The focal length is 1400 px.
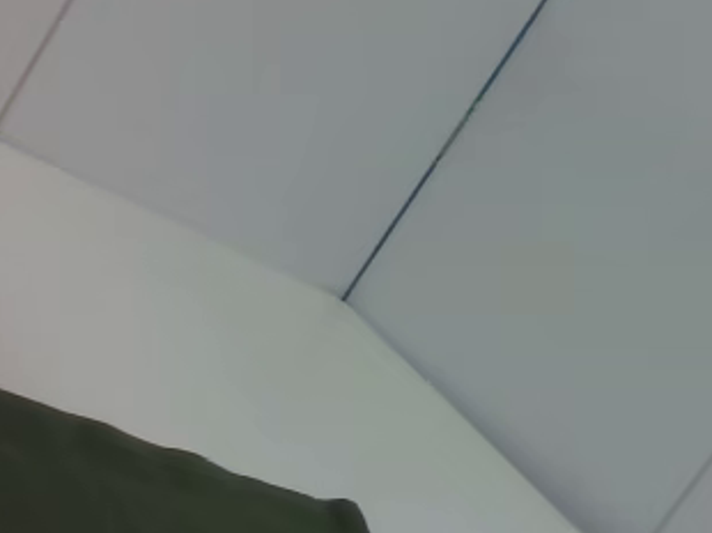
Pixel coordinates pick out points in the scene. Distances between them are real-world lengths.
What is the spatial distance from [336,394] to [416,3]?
37.8cm

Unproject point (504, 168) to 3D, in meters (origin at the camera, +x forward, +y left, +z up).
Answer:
(1.253, -0.132, 0.087)

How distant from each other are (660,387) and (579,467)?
9.3 centimetres

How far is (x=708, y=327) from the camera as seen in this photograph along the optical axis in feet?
3.558

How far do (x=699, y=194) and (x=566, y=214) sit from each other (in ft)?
0.403

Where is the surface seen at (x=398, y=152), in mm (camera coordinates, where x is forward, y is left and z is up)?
(1271, -38, 103)

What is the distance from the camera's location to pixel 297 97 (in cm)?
117.7

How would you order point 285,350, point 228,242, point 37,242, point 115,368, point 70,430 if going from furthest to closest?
point 228,242 > point 285,350 > point 37,242 > point 115,368 > point 70,430

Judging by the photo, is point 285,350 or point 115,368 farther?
point 285,350

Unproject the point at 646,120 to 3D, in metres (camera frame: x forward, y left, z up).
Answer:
(1.172, -0.243, 0.122)

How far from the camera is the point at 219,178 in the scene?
46.16 inches

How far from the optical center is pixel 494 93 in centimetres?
128.0

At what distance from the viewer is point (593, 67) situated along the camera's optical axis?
122.1 centimetres

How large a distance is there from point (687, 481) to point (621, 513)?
0.061m

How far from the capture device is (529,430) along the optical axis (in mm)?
1163

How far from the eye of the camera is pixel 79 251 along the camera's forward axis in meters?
0.920

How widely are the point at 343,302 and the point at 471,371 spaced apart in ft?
0.530

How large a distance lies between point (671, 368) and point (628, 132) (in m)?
0.213

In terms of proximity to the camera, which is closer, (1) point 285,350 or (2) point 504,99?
(1) point 285,350

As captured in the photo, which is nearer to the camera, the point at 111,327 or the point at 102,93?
the point at 111,327

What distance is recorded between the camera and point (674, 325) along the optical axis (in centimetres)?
110.5

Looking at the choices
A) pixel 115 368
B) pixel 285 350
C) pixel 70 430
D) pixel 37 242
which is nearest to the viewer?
pixel 70 430

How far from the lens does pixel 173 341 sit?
0.869m
